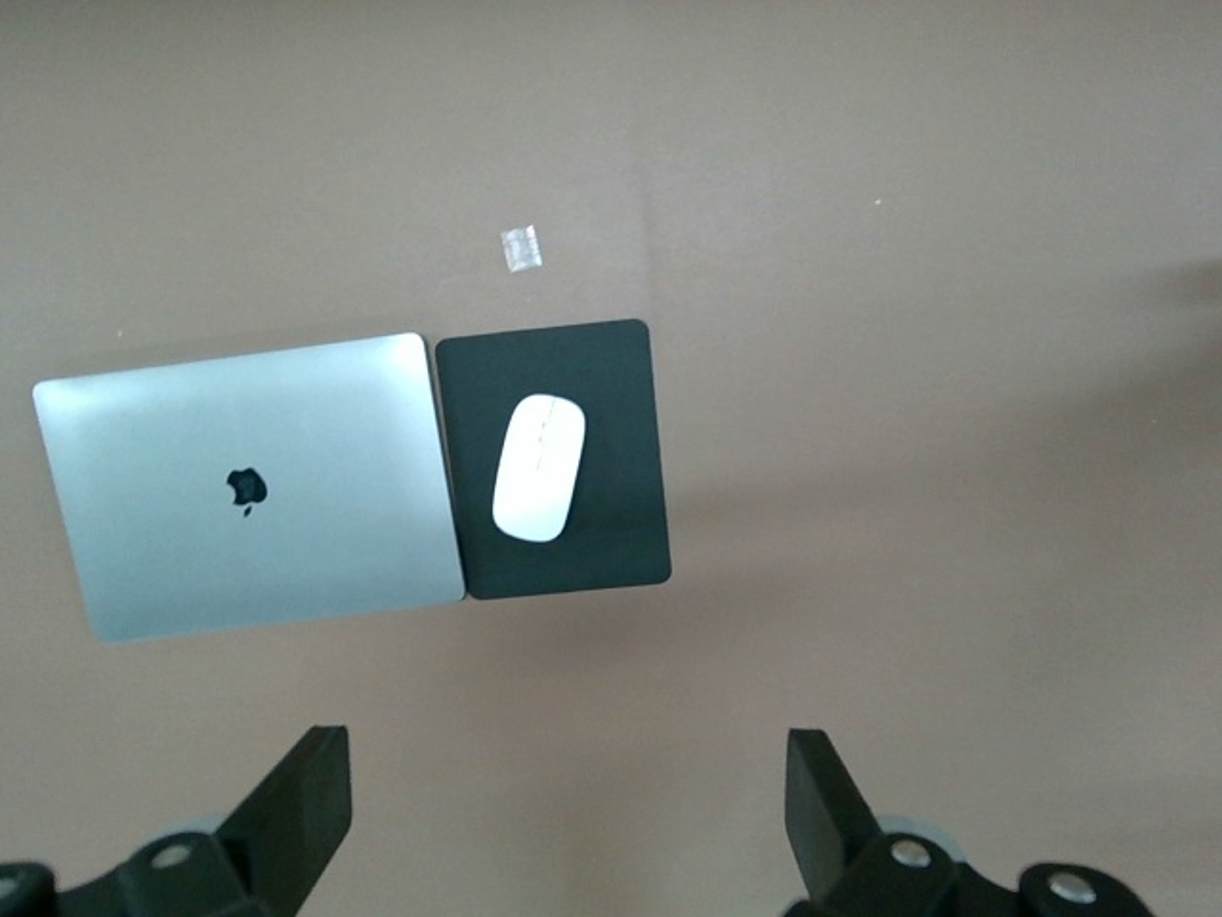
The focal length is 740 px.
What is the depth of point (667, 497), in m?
0.579
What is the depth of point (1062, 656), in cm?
59.8
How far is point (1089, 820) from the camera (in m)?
0.622
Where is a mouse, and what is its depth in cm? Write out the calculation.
Location: (539, 467)
Edges: (523, 540), (553, 396)
Span in pixels = √((553 - 523)² + (540 - 396)²) = 147 px
Physical span ≈ 11.3 cm
Depth = focal length × physical span / span in pixels = 740 × 11.3 / 147 = 56.9 cm
